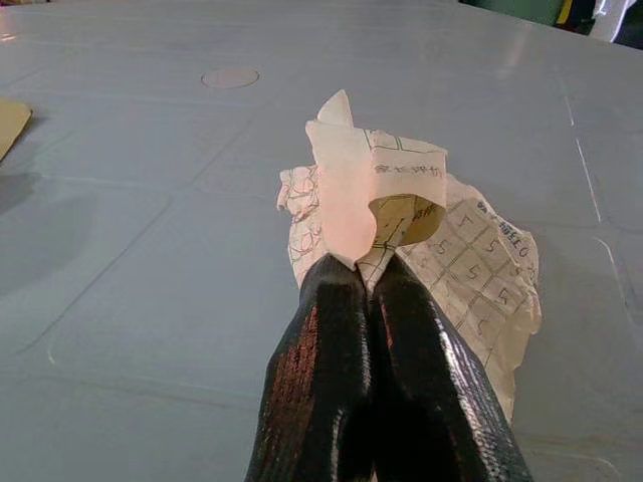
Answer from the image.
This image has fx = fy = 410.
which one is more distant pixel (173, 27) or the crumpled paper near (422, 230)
Pixel (173, 27)
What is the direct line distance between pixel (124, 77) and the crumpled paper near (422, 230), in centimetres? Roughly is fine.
Approx. 32 centimetres
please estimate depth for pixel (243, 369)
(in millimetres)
Approx. 130 millimetres
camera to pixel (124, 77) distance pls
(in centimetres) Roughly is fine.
Approx. 32 centimetres
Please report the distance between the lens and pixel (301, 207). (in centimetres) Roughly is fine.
Approx. 15 centimetres
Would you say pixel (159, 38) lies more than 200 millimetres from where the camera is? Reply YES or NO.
YES
